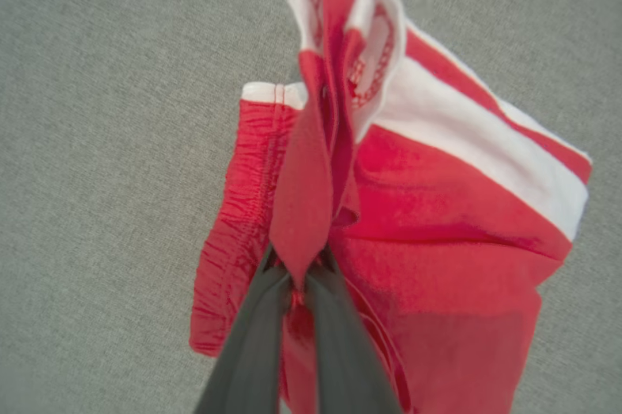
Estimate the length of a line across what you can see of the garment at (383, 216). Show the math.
Physical span ≈ 18.2 cm
Endpoints: (226, 177), (562, 262)
Apparent span = √((562 − 226)² + (262 − 177)²) = 347 px
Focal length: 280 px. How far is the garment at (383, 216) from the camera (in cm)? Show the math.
Distance from the camera = focal length × physical span ÷ apparent span = 280 × 18.2 ÷ 347 = 14.7 cm
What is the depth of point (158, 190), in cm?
15.1
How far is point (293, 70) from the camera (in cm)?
14.5
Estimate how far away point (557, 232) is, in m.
0.145
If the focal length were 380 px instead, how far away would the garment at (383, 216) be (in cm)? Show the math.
Distance from the camera = focal length × physical span ÷ apparent span = 380 × 18.2 ÷ 347 = 19.9 cm
